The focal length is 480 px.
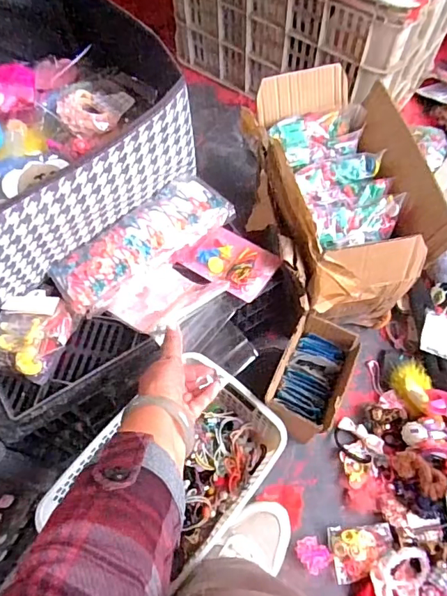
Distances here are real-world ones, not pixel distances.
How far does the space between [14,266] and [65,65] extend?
13.20 inches

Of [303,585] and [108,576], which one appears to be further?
[303,585]

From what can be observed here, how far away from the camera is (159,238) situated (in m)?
0.578

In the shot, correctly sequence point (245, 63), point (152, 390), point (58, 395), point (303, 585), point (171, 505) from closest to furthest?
point (171, 505), point (152, 390), point (58, 395), point (303, 585), point (245, 63)

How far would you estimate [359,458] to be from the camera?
68.2 centimetres

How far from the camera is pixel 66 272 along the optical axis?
1.921 ft

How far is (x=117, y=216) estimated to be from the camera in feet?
1.997

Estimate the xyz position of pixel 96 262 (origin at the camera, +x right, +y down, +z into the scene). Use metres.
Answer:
(-0.152, -0.042, 0.569)

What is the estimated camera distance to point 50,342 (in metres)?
0.556

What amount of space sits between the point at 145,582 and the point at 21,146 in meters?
0.516

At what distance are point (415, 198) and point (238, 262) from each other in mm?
243

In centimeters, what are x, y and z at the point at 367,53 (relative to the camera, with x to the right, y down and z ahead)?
(24.2, -40.9, 79.7)

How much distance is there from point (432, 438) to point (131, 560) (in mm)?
517

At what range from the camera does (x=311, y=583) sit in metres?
0.621

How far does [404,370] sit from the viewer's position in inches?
28.79

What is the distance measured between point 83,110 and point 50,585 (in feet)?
1.724

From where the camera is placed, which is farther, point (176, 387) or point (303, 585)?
point (303, 585)

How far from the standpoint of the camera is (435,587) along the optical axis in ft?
1.994

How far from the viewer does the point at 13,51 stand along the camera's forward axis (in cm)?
67.1

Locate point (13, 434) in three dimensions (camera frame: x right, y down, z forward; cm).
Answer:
(-24.4, 15.8, 55.3)

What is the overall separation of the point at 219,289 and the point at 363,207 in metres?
0.232

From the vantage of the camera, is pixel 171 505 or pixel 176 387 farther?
pixel 176 387

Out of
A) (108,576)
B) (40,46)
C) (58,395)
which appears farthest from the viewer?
(40,46)
